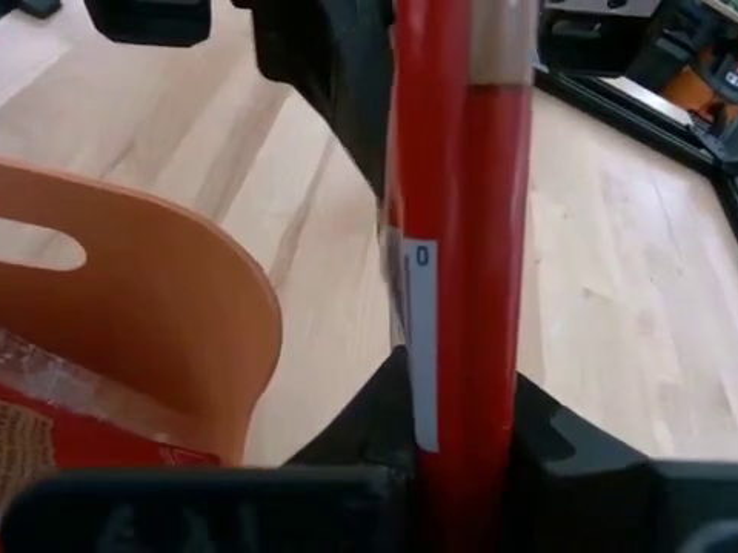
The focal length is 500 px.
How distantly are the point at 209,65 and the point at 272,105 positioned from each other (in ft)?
0.187

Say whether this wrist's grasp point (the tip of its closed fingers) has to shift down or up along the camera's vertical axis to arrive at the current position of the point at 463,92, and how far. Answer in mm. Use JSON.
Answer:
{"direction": "up", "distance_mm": 40}

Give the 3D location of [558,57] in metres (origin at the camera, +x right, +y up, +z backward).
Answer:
(0.068, 0.078, -0.175)

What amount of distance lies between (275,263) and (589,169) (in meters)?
0.387

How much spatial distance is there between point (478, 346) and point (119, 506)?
0.043 m

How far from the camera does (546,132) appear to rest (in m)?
0.537

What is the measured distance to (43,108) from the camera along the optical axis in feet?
0.992

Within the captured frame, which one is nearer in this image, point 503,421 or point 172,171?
point 503,421

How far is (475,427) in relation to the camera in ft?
0.213

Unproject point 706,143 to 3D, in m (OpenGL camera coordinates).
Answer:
(0.458, 0.181, -0.657)

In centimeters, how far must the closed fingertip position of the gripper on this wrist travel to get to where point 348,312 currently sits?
19.6

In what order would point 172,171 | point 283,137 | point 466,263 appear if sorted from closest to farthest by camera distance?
1. point 466,263
2. point 172,171
3. point 283,137

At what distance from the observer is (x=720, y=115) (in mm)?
2596

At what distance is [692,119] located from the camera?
710mm

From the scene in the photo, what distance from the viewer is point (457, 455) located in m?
0.066

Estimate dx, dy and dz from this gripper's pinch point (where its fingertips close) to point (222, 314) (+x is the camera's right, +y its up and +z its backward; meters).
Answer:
(-0.061, 0.007, -0.054)

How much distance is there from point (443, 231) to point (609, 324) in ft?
1.265

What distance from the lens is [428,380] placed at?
0.065 meters

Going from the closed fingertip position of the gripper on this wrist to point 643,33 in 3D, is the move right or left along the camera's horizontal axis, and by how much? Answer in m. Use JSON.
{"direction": "right", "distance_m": 0.079}

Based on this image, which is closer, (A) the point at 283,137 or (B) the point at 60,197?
(B) the point at 60,197

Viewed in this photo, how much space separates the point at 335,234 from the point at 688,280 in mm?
374

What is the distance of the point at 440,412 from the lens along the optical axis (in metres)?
0.065

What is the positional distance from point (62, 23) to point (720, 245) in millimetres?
668

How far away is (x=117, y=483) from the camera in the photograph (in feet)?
0.115

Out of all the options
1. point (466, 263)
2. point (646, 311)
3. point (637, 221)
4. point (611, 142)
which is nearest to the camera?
point (466, 263)

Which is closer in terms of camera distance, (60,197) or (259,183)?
(60,197)

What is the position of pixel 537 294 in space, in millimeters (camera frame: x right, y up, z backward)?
(131, -14, -382)
